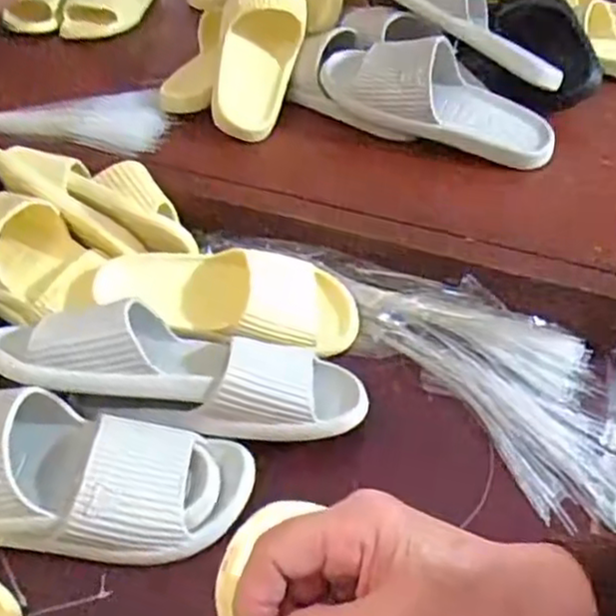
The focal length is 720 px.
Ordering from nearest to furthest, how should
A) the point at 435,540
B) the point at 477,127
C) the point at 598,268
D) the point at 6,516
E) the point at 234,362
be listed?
the point at 435,540 < the point at 6,516 < the point at 234,362 < the point at 598,268 < the point at 477,127

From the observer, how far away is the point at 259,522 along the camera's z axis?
0.386 m

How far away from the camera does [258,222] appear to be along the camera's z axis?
29.35 inches

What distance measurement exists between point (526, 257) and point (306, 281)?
0.713 feet

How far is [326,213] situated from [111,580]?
39.3 centimetres

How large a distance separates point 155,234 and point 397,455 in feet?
1.042

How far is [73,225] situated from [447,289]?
38.8cm

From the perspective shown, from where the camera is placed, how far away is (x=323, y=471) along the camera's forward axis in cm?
60.9

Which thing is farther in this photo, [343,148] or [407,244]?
[343,148]

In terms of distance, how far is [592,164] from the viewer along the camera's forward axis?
2.665 feet

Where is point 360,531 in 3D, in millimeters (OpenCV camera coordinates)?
(20, 84, 272)

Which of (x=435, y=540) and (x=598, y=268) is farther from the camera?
(x=598, y=268)

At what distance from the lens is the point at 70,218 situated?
734mm

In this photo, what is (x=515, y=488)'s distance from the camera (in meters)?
0.604

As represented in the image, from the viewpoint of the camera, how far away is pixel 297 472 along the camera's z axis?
0.608m

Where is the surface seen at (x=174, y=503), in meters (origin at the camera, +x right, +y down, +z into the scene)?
(-0.102, 0.150, 0.558)

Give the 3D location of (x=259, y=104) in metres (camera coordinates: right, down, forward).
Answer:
(-0.058, -0.243, 0.846)

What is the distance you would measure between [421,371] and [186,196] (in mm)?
316

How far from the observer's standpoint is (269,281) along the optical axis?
701 mm

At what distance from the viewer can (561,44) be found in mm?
873

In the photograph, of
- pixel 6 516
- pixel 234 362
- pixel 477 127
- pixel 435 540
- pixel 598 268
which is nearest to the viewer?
pixel 435 540

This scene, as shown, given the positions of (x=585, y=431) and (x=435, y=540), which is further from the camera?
(x=585, y=431)

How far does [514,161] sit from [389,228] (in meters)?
0.197
